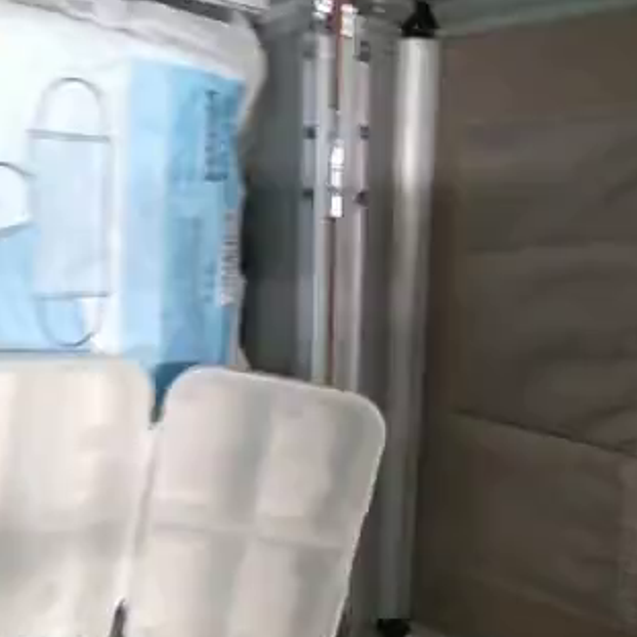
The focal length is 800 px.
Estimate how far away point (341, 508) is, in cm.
27.3
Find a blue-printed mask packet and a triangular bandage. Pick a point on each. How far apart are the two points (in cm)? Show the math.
Blue-printed mask packet: pixel (89, 181), depth ≈ 23.3 cm
Triangular bandage: pixel (560, 355), depth ≈ 25.3 cm
Gap across the image ≈ 15.3 cm
Depth gap = 25.3 - 23.3 = 2.0 cm
Straight-line distance = sqrt(gap across the image^2 + depth gap^2) = sqrt(15.3^2 + 2.0^2) = 15.4 cm
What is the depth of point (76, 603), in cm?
25.4
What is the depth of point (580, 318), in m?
0.247
